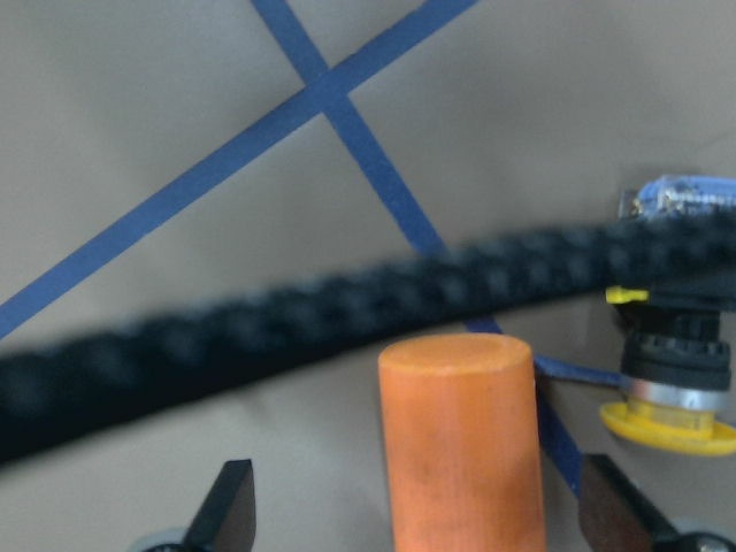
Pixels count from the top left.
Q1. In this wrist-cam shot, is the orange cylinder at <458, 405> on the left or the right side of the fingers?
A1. Right.

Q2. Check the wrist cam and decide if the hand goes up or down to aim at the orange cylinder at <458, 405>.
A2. Up.

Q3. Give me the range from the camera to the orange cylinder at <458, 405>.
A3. Approximately 5.7 inches.

